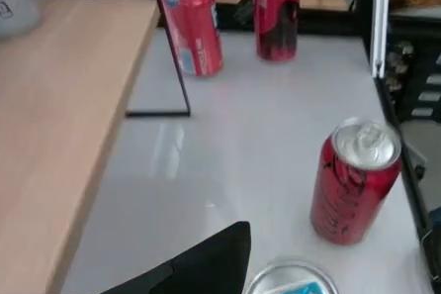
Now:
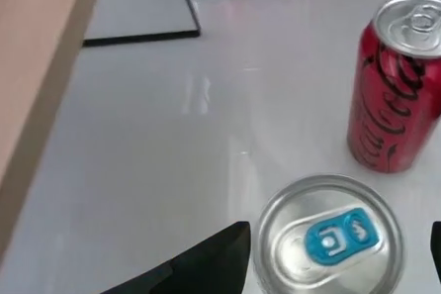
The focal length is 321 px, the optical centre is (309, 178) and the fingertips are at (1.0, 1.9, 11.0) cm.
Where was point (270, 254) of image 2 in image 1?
out of view
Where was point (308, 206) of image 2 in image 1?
[279, 279]
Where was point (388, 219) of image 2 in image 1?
[333, 290]
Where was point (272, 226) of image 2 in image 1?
[253, 293]
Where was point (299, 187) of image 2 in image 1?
[272, 265]
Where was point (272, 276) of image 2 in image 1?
out of view
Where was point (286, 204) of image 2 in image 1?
[263, 277]
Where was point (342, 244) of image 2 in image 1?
out of view
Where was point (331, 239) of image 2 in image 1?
out of view
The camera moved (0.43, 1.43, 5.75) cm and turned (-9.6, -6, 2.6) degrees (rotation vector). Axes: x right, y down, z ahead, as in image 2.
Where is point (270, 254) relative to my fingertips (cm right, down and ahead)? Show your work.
In image 1: out of view, so can't triangulate
Depth by eye ≈ 10.5 cm
Right of the camera = (x − centre x) × depth ÷ focal length = (270 − 309) × 10.5 ÷ 321 = -1.3 cm
Down from the camera = (y − centre y) × depth ÷ focal length = (254 − 178) × 10.5 ÷ 321 = 2.5 cm
From the fingertips = (right, down, depth) − fingertips = (-1.3, 2.5, 10.5) − (1.0, 1.9, 11.0) = (-2.3, 0.6, -0.5) cm
Between the fingers? maybe
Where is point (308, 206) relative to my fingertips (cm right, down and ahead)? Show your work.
In image 1: (279, 279)
Lens distortion: small
Without the rotation = (279, 279) rotated by (9.6, 6, -2.6) degrees = (316, 223)
Shift in y = 223 − 206 = 17 px
Pixels from centre = 223 − 178 = 45 px
Depth = (focal length × move down − pixels from centre × move ahead) ÷ shift = (321 × 1.43 − 45 × 5.75) ÷ 17 = (459.03 − 258.75) ÷ 17 = 200.28 ÷ 17 = 11.8 cm
Right of the camera = (x − centre x) × depth ÷ focal length = (308 − 309) × 11.8 ÷ 321 = 0.0 cm
Down from the camera = (y − centre y) × depth ÷ focal length = (206 − 178) × 11.8 ÷ 321 = 1.0 cm
From the fingertips = (right, down, depth) − fingertips = (0.0, 1.0, 11.8) − (1.0, 1.9, 11.0) = (-1.0, -0.9, 0.8) cm
Between the fingers? maybe
